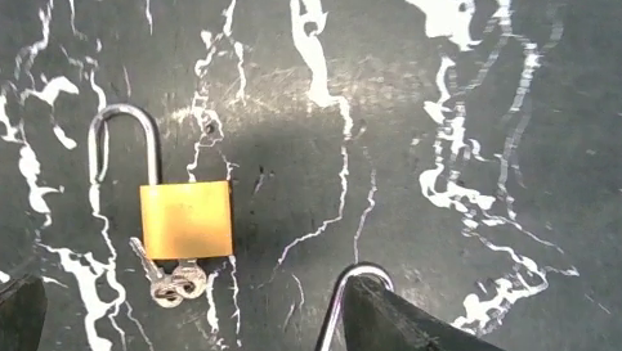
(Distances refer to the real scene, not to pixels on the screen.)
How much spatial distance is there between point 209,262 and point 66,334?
73 millimetres

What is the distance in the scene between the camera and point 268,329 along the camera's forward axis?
0.789 ft

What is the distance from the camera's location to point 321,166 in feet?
0.783

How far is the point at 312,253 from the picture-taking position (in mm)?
241

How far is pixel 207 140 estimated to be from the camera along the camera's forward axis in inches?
9.18

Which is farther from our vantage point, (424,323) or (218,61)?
(218,61)

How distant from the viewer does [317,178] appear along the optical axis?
0.239 m

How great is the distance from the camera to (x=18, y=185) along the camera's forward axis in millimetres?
226

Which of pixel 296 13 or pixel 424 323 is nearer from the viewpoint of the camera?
pixel 424 323

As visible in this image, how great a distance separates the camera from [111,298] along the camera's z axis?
232 mm

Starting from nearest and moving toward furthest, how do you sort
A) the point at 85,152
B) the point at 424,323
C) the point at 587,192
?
the point at 424,323 < the point at 85,152 < the point at 587,192

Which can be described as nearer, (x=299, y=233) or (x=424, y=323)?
(x=424, y=323)

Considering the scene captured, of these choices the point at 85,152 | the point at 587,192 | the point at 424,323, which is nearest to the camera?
the point at 424,323

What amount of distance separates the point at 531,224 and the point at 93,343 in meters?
0.196

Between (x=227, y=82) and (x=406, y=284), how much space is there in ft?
0.375

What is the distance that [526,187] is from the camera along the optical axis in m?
0.248

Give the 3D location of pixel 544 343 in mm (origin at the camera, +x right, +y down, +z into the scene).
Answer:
(99, 73, 253)

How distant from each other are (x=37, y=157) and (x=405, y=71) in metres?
0.158

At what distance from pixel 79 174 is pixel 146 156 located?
1.19 inches

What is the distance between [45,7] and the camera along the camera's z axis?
0.223 metres

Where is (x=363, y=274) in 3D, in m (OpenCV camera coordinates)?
(0.022, 0.043, 0.243)

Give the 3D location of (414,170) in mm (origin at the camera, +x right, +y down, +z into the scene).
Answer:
(42, -2, 243)

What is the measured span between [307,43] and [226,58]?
0.110ft
